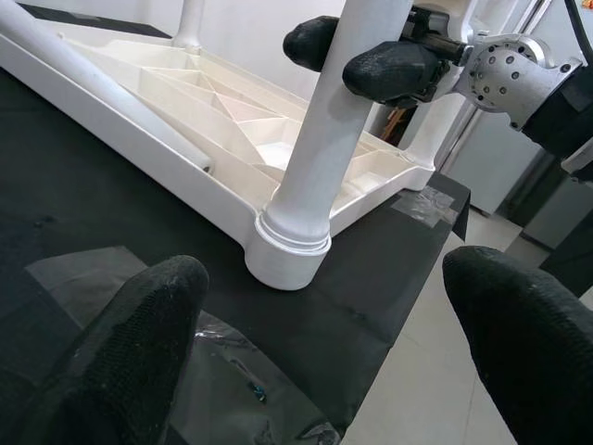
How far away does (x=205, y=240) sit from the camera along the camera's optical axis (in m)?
0.24

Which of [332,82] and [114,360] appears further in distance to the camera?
[332,82]

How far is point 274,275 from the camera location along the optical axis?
22.6 centimetres

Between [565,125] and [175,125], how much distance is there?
281 mm

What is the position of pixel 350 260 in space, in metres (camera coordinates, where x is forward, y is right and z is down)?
(0.296, 0.041, 0.031)

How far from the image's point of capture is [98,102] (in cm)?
27.9

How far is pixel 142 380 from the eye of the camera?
63 mm

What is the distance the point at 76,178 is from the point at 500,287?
26.1cm

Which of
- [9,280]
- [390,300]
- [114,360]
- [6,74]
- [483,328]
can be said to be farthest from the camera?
[6,74]

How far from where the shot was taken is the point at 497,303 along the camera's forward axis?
0.08 meters

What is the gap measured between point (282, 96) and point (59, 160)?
314 millimetres

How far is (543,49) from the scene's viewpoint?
0.25 m

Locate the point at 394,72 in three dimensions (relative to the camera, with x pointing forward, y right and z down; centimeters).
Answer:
(18.1, 4.6, -7.2)

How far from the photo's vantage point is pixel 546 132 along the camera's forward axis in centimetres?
25.5

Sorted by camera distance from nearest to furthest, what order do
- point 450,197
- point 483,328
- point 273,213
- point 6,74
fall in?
1. point 483,328
2. point 273,213
3. point 6,74
4. point 450,197

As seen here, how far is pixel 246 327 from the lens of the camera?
19.7 cm

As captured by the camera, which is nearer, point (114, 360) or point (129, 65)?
point (114, 360)

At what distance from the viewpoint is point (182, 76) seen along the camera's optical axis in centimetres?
42.6

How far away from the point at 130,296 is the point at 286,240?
0.15 metres

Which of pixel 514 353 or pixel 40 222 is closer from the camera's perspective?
pixel 514 353

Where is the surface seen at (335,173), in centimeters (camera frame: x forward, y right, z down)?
(21.0, 2.1, -2.7)

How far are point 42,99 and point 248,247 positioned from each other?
0.797 feet

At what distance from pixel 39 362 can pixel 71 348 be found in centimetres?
10.9
